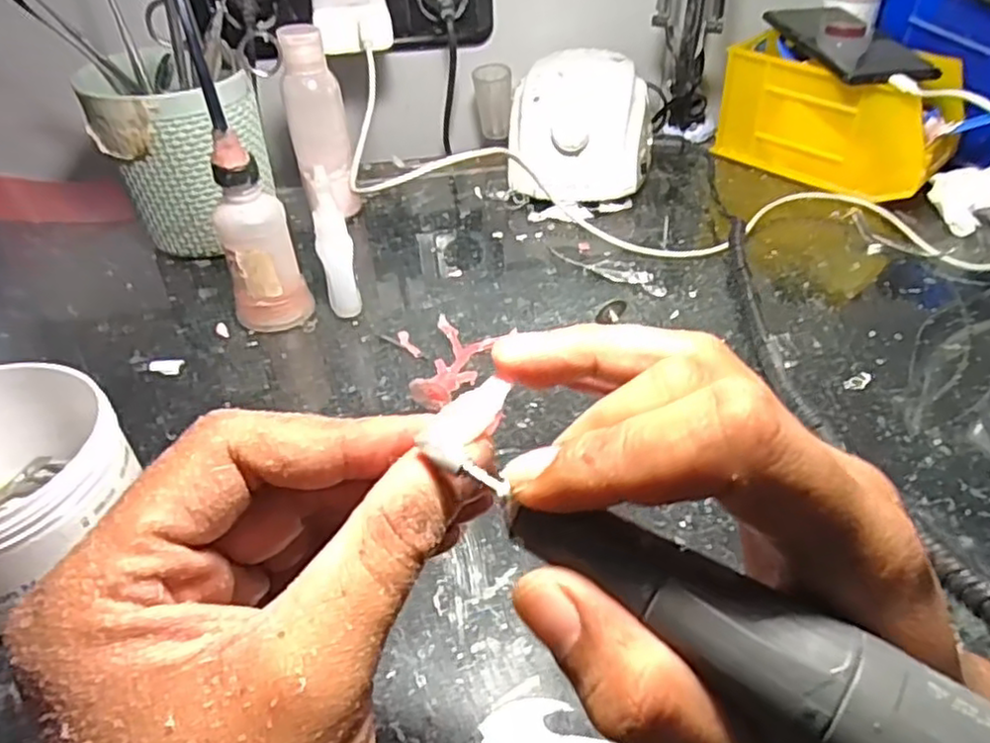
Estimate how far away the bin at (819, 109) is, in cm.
56.4
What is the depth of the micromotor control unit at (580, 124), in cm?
54.8
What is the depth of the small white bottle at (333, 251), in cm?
40.0
